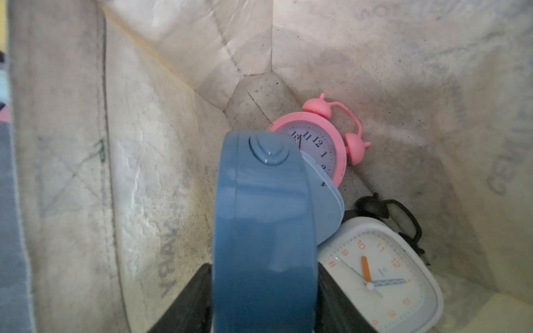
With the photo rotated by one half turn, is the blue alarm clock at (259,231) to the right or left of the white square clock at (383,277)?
right
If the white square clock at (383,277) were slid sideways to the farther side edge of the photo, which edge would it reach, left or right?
left
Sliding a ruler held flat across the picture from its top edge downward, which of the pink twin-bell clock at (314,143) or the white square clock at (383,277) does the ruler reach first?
the pink twin-bell clock
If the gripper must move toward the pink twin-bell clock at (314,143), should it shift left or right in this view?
right
